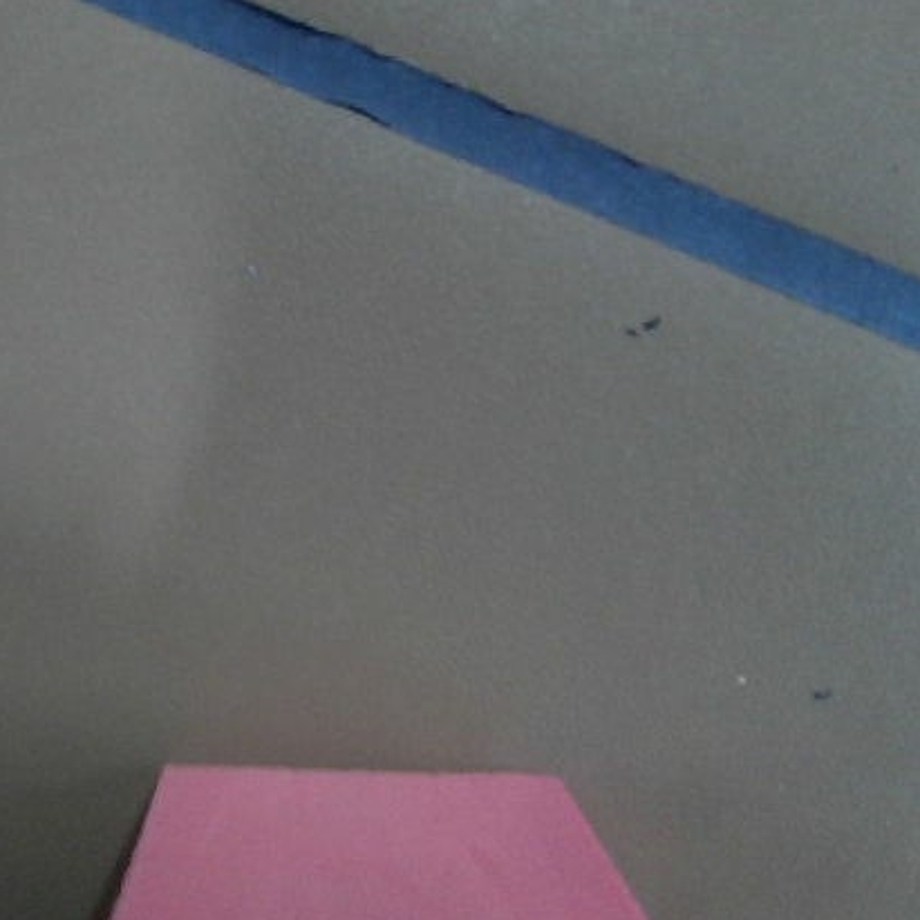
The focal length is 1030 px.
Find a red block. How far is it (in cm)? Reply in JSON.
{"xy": [370, 885], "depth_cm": 12.6}
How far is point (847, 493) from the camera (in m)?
0.16
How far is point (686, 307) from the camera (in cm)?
15.8
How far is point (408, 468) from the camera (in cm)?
15.9
